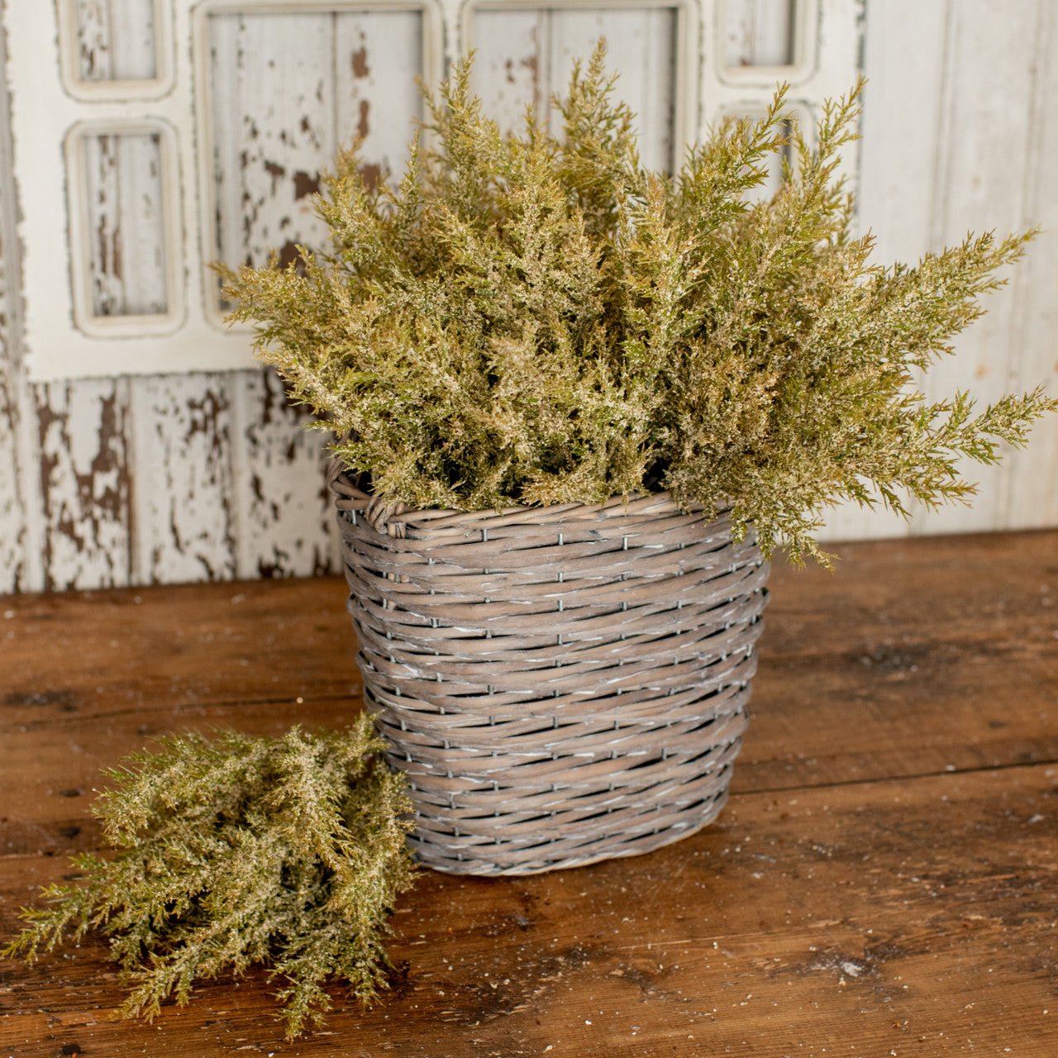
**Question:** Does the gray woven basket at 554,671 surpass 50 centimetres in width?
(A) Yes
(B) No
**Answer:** B

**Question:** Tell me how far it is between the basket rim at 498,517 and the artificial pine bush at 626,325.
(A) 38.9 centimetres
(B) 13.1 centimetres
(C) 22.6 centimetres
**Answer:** B

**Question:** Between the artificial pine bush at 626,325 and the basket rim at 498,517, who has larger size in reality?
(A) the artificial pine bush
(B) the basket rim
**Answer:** A

